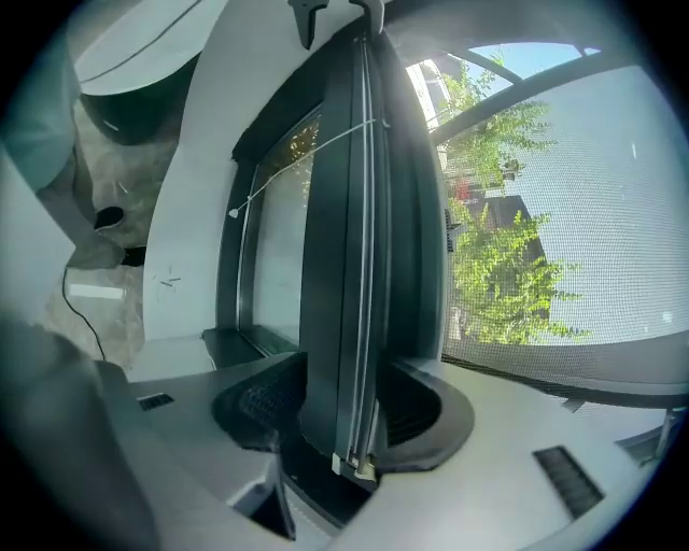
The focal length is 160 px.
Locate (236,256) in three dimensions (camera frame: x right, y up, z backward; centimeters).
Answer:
(-41.6, 6.3, -56.8)

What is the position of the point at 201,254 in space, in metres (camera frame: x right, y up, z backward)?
(-0.534, 0.069, -0.502)

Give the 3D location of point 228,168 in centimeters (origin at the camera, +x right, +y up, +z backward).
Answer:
(-48.8, 44.6, -54.1)

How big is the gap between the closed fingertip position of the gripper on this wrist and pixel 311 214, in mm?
122

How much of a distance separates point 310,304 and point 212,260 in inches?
23.99

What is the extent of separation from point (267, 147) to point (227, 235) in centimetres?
37.8

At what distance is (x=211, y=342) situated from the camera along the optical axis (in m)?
0.424

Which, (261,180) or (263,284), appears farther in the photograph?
(261,180)

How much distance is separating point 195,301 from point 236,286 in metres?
0.172

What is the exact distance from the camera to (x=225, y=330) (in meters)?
0.523

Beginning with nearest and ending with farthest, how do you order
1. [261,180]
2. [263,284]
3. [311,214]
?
[311,214], [263,284], [261,180]

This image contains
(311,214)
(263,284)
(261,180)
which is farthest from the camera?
(261,180)

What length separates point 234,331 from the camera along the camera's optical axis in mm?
528

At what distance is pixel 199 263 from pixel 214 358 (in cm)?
37.0

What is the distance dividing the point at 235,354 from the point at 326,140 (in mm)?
521

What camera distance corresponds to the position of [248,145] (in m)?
0.495

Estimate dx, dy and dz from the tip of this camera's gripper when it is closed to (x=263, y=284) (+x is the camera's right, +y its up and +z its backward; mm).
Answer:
(-240, 16, -366)

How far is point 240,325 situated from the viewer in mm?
555

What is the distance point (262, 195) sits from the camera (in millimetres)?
531

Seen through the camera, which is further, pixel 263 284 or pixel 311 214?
pixel 263 284

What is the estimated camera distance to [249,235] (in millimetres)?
555

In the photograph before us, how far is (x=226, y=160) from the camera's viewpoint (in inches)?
20.96

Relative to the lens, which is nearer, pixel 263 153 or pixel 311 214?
pixel 311 214

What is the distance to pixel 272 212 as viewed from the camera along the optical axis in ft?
1.541

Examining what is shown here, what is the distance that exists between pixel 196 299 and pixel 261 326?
0.299m
